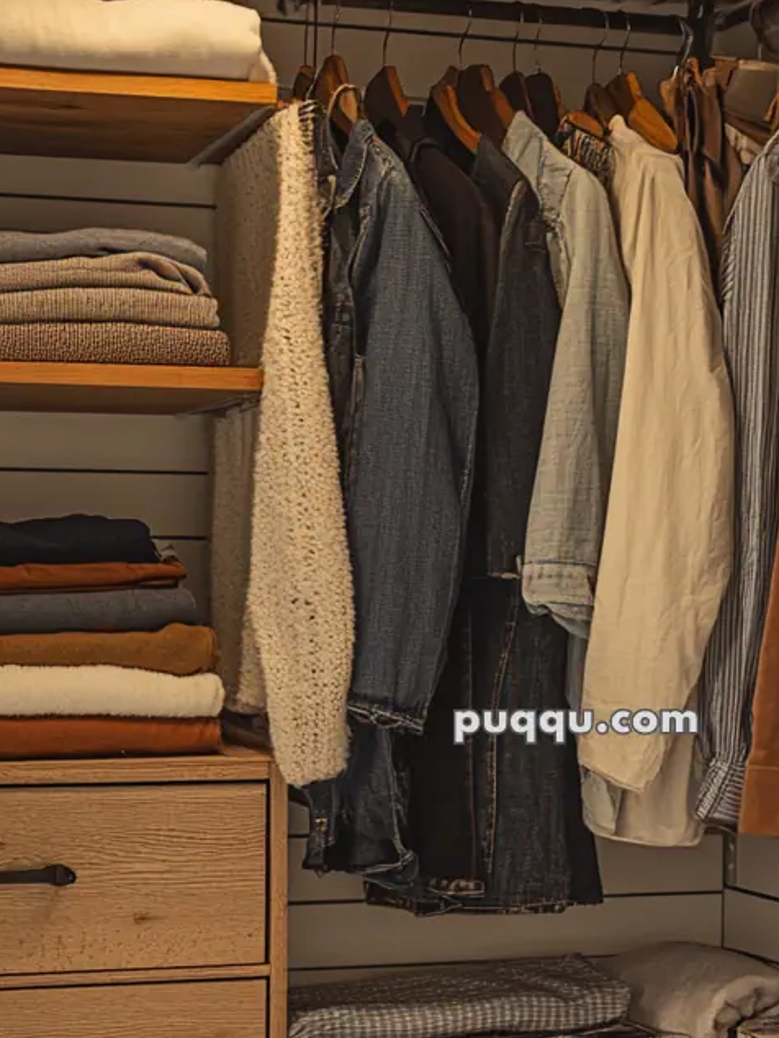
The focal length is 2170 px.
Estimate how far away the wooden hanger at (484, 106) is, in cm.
304.7
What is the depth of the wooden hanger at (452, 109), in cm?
304.1
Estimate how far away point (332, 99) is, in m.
3.014
